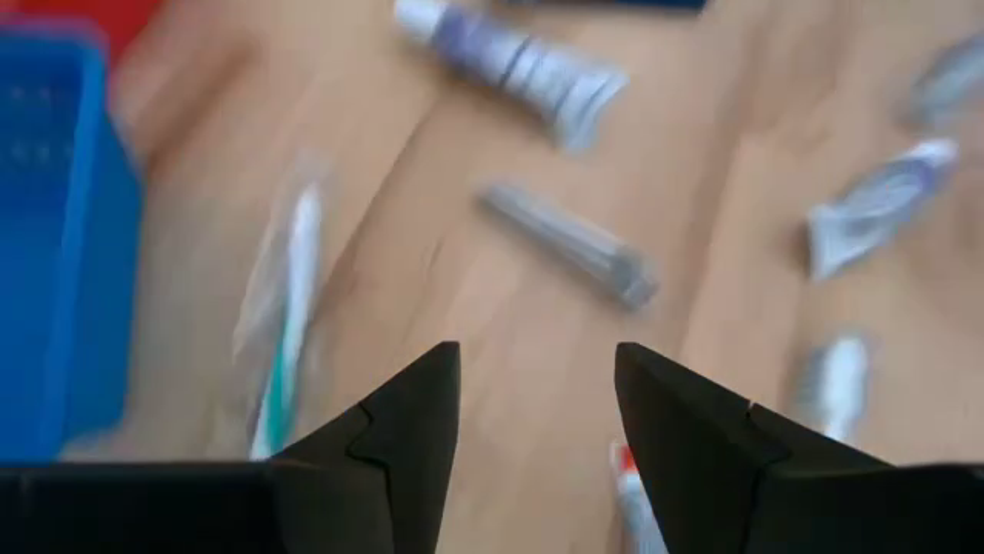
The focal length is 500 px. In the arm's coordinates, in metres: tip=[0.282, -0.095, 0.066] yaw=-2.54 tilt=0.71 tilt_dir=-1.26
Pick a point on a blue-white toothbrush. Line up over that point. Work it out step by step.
Blue-white toothbrush: at (291, 322)
Spot straight below the gripper: (478, 400)
Offset right in the image ~ -0.064 m
Offset up in the image ~ 0.025 m
Image right, in the arm's axes = (cos(yaw), sin(yaw)) = (cos(-2.54), sin(-2.54)) = (-0.824, -0.566)
Image up, in the arm's axes = (-sin(yaw), cos(yaw)) = (0.566, -0.824)
Move = offset right * image right + offset up * image up = -0.064 * (-0.824, -0.566) + 0.025 * (0.566, -0.824) = (0.067, 0.016) m
Goal = tip + move = (0.282, -0.095) + (0.067, 0.016) = (0.349, -0.079) m
Length of the move = sqrt(0.067**2 + 0.016**2) = 0.069 m
Lined up already (within 0.02 m)? 0.069 >= 0.02, so no
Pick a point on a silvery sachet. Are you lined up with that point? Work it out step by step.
Silvery sachet: at (569, 245)
Spot straight below the gripper: (478, 400)
Offset right in the image ~ 0.035 m
Offset up in the image ~ 0.060 m
Image right, in the arm's axes = (cos(yaw), sin(yaw)) = (cos(-2.54), sin(-2.54)) = (-0.824, -0.566)
Image up, in the arm's axes = (-sin(yaw), cos(yaw)) = (0.566, -0.824)
Move = offset right * image right + offset up * image up = 0.035 * (-0.824, -0.566) + 0.060 * (0.566, -0.824) = (0.005, -0.069) m
Goal = tip + move = (0.282, -0.095) + (0.005, -0.069) = (0.287, -0.164) m
Length of the move = sqrt(0.005**2 + (-0.069)**2) = 0.069 m
Lined up (within 0.02 m)? 0.069 >= 0.02, so no
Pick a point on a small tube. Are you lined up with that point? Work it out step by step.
Small tube: at (514, 62)
Spot straight below the gripper: (478, 400)
Offset right in the image ~ 0.010 m
Offset up in the image ~ 0.131 m
Image right, in the arm's axes = (cos(yaw), sin(yaw)) = (cos(-2.54), sin(-2.54)) = (-0.824, -0.566)
Image up, in the arm's axes = (-sin(yaw), cos(yaw)) = (0.566, -0.824)
Move = offset right * image right + offset up * image up = 0.010 * (-0.824, -0.566) + 0.131 * (0.566, -0.824) = (0.066, -0.114) m
Goal = tip + move = (0.282, -0.095) + (0.066, -0.114) = (0.348, -0.209) m
Length of the move = sqrt(0.066**2 + (-0.114)**2) = 0.132 m
Lined up (within 0.02 m)? 0.132 >= 0.02, so no
